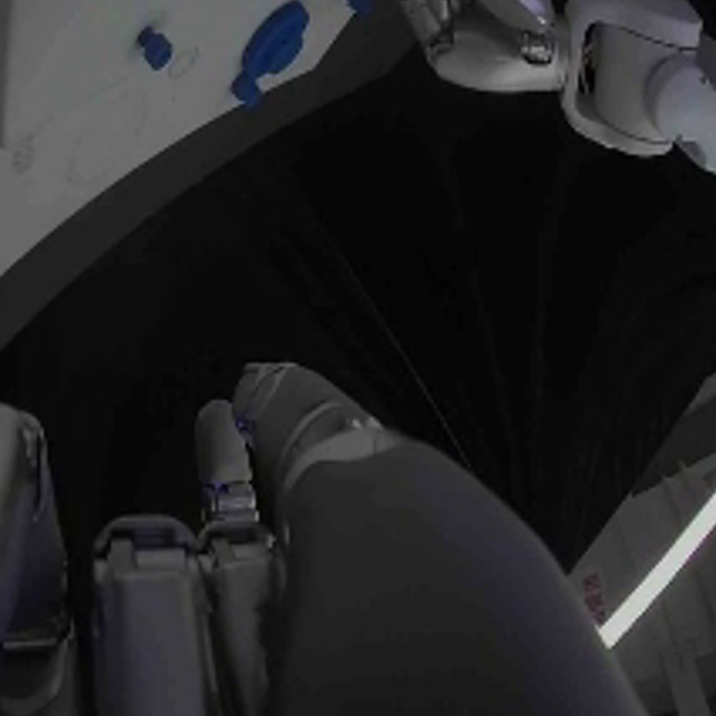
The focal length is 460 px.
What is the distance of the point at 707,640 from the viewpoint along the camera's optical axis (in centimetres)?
156.6

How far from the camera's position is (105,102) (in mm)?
219

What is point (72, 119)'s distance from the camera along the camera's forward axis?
0.205 meters

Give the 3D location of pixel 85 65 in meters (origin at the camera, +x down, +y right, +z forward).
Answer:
(-0.109, -0.114, 0.170)

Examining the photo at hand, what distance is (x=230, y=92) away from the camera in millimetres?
359

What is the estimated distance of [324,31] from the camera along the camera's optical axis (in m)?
0.416

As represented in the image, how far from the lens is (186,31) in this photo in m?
0.227

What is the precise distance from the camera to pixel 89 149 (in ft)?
0.781

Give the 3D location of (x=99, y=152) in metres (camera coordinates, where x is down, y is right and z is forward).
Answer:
(-0.109, -0.154, 0.251)

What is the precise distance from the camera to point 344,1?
387 millimetres

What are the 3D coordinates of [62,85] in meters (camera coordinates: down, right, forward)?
(-0.102, -0.122, 0.165)

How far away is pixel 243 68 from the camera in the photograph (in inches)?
13.01
